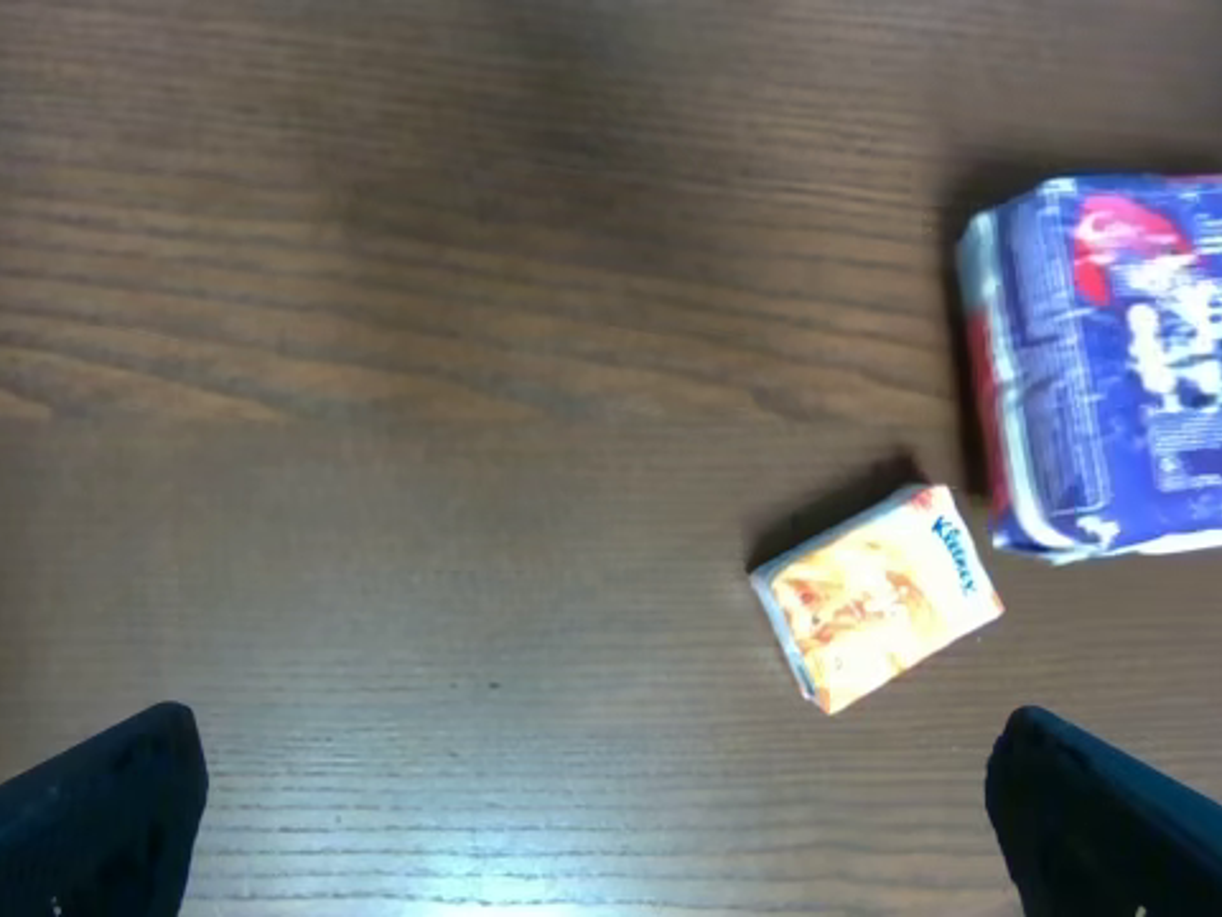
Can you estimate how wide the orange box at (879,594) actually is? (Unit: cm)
7.6 cm

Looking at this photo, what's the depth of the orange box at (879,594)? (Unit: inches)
11.2 in

